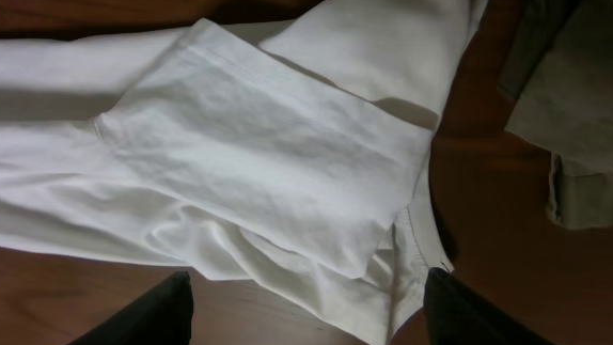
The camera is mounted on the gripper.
### Could you estimate how far pixel (596,37) is from the camera in inches? Leave out the unit.
5.0

### What distance separates pixel (14,207) from the camera in inches? Leave out the unit.
11.1

### Kindly provide the distance between pixel (449,198) and pixel (40,30). (Unit: inches) Leave out the unit.
11.5

### Which has the larger depth value, pixel (40,30) or pixel (415,91)?
pixel (40,30)

### Pixel (151,128) — depth in inches? Leave out the unit.
8.1

### For this image, determine the depth of pixel (108,6). (Unit: inches) Leave out the unit.
8.4

### In this picture, how far from the camera is pixel (449,198) in inches? Leave out the unit.
8.8

